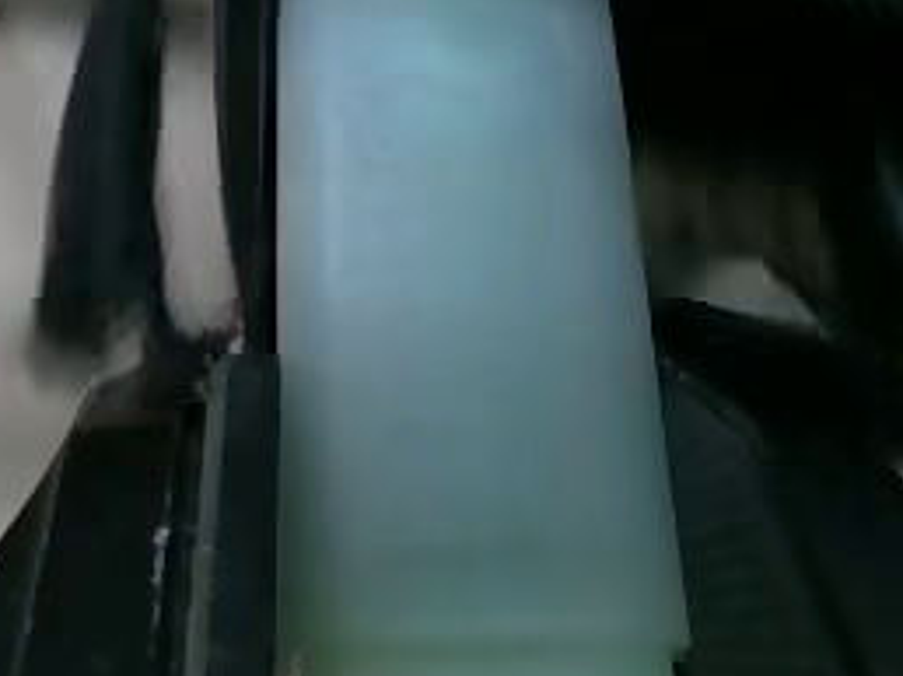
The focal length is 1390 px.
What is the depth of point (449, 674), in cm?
7.6
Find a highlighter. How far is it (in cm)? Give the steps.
Position in the image: (463, 387)
Opposite edges: (280, 316), (644, 310)
Size in pixels = √((644 - 280)² + (316 - 310)²) = 364 px
True size ≈ 2.2 cm
Distance = focal length · true size / size in pixels = 1390 · 2.2 / 364 = 8.4 cm
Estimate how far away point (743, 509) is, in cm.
7.1
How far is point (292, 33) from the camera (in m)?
0.09
